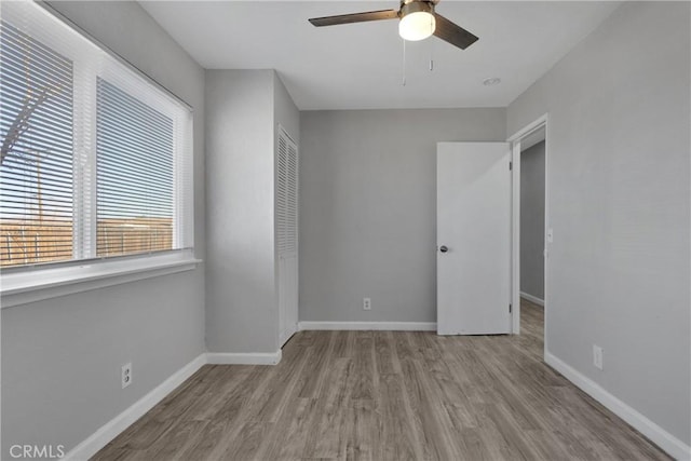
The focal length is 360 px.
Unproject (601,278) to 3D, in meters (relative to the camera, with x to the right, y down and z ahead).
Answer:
(1.65, 0.30, 2.29)

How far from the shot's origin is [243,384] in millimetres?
2555

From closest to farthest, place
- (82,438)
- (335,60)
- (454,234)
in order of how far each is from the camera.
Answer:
(82,438) → (335,60) → (454,234)

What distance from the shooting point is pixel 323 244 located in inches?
157

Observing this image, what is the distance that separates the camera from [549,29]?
234 centimetres

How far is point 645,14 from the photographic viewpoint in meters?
1.92

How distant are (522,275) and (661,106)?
445 cm

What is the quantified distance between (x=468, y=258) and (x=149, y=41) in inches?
130

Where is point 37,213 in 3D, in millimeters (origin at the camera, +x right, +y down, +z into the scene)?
(-1289, -72, 1489)

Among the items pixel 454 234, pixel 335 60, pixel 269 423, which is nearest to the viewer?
pixel 269 423

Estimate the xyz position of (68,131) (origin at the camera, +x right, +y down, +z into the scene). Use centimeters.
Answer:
(-126, -45, 162)

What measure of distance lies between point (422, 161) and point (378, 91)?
37.5 inches

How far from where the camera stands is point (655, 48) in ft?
6.10

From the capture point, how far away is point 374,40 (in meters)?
2.48

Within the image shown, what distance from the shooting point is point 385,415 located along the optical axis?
2107mm

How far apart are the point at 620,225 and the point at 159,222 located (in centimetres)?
288

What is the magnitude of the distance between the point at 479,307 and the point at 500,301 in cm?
22

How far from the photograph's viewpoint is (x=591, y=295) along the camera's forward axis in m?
2.40

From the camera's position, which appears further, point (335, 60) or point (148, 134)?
point (335, 60)

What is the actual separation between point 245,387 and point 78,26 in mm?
2294

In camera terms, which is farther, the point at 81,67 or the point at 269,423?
the point at 269,423

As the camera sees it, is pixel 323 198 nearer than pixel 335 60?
No

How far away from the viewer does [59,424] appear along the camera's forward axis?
156 cm
